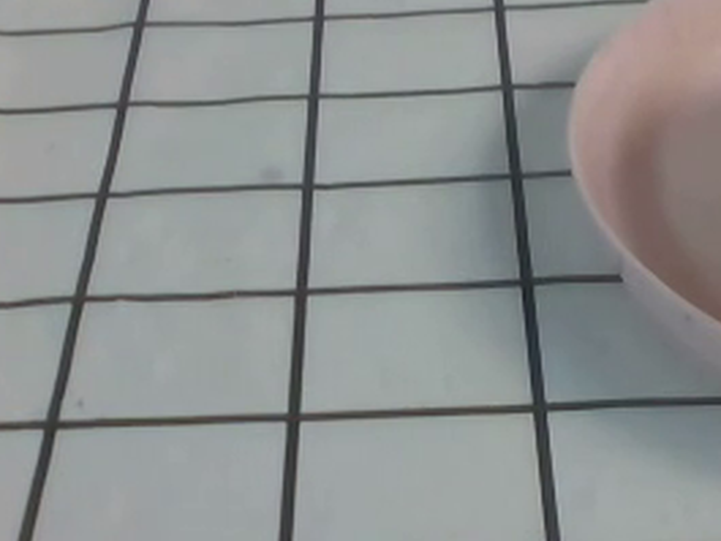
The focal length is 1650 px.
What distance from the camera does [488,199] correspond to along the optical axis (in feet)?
1.261

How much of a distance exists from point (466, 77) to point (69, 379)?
14.3 centimetres

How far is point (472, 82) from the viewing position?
427mm

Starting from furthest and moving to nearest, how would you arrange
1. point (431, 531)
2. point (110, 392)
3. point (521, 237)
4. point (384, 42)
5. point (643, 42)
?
point (384, 42), point (643, 42), point (521, 237), point (110, 392), point (431, 531)

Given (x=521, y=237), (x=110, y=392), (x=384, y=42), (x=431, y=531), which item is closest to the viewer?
(x=431, y=531)

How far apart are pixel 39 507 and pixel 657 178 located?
16.0cm

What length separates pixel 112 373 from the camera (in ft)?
1.124

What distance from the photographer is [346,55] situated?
0.442 metres

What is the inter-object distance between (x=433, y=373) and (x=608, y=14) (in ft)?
0.501

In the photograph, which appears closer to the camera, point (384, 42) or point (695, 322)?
point (695, 322)

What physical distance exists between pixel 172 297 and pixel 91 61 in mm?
110

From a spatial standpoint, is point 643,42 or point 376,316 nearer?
point 376,316

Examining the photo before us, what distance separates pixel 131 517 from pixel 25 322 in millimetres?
69

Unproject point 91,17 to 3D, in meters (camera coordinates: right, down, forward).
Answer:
(-0.075, -0.070, 0.468)

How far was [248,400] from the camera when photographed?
1.092 ft

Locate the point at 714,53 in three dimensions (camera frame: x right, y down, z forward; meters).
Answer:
(0.086, -0.053, 0.414)

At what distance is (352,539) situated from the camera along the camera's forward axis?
29.9 centimetres

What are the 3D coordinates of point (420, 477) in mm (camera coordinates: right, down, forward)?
(11, 39, 312)

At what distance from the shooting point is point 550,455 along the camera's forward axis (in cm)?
31.4

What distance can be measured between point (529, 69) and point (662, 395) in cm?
13.0

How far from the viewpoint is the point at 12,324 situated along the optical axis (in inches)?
14.11

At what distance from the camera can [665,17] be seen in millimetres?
407
